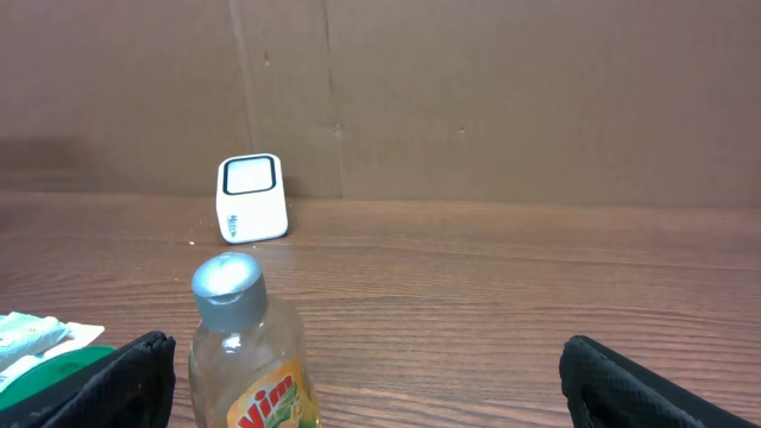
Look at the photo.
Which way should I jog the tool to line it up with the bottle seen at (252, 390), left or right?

left

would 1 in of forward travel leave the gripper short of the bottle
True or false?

true

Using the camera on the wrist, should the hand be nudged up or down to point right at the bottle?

down

